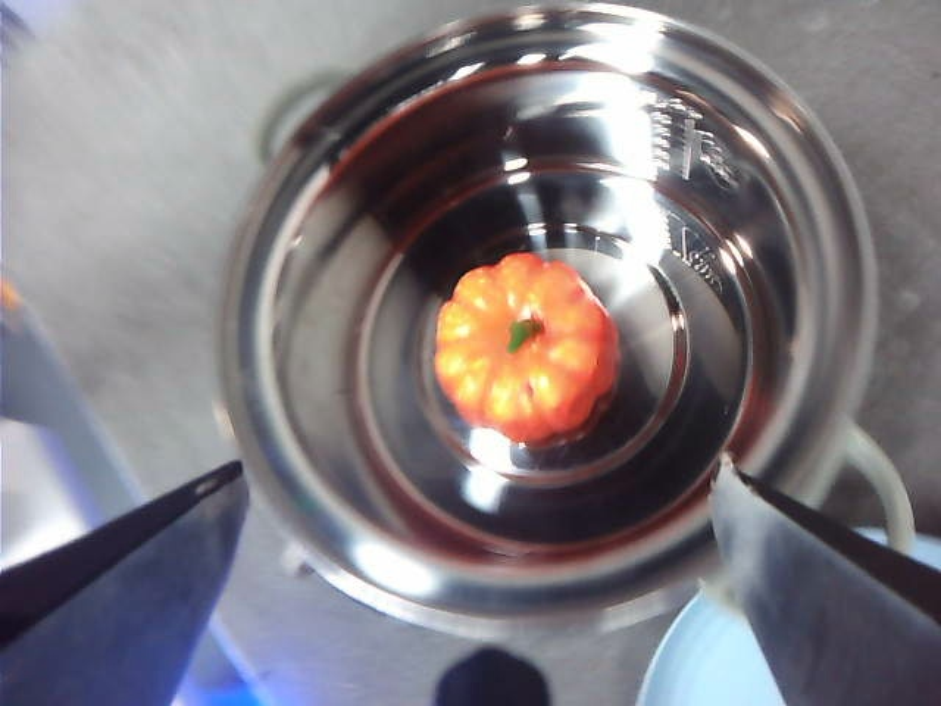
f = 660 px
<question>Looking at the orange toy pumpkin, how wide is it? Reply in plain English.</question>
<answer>Around 2.9 inches, I'd say.</answer>
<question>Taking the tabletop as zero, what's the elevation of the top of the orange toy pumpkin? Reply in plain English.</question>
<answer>Its top is 4.2 inches up.</answer>
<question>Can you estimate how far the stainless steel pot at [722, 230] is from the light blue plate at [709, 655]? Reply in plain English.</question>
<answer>About 7.6 inches.</answer>
